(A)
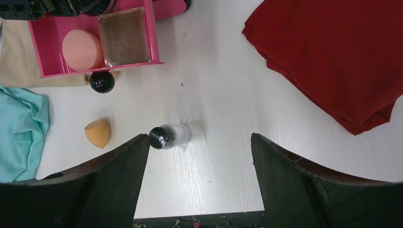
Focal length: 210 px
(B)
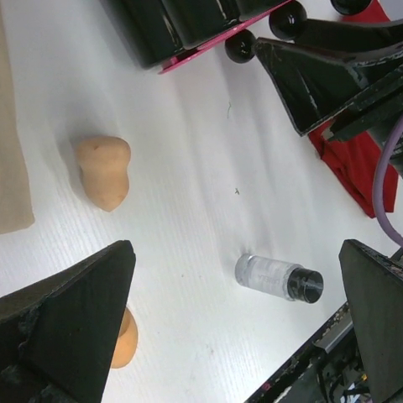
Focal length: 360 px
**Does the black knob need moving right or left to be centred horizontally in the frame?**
left

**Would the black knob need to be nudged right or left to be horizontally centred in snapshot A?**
right

